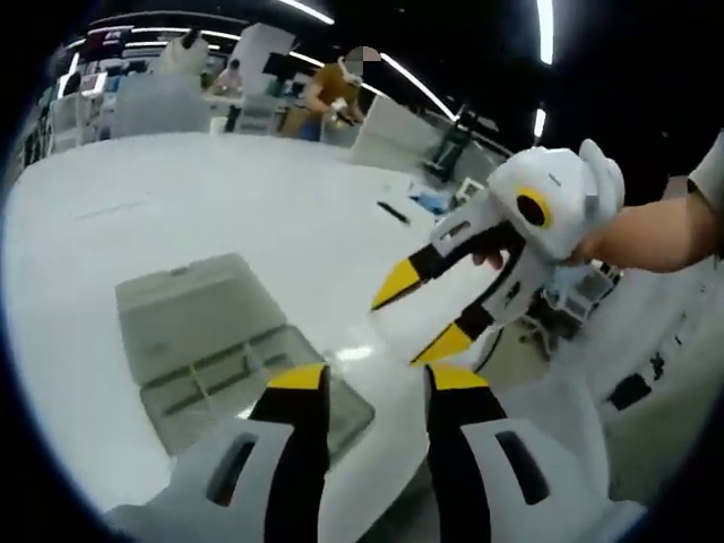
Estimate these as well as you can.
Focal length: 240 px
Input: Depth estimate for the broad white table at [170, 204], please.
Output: 31.8 cm
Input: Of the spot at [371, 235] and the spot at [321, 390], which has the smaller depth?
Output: the spot at [321, 390]
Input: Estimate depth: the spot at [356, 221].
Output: 57.3 cm
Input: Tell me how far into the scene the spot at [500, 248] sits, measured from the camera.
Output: 18.2 cm
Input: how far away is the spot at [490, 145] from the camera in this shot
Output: 418.9 cm
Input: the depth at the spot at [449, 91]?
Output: 370.5 cm
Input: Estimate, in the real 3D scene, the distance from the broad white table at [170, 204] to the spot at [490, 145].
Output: 538.2 cm
